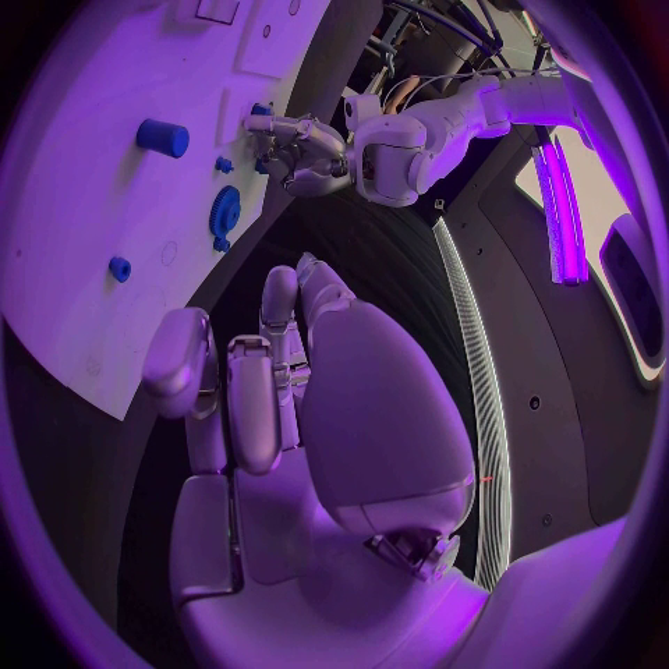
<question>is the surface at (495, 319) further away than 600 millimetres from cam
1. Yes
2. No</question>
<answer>1</answer>
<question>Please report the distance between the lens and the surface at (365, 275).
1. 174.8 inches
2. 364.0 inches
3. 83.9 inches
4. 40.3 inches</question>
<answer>4</answer>
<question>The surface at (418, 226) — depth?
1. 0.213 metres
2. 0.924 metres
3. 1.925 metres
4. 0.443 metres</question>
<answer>3</answer>
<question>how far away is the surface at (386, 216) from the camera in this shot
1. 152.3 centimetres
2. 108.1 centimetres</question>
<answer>1</answer>
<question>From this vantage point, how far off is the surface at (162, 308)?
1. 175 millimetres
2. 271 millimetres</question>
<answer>1</answer>
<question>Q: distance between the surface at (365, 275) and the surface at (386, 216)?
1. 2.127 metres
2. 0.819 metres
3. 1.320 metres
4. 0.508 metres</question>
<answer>2</answer>
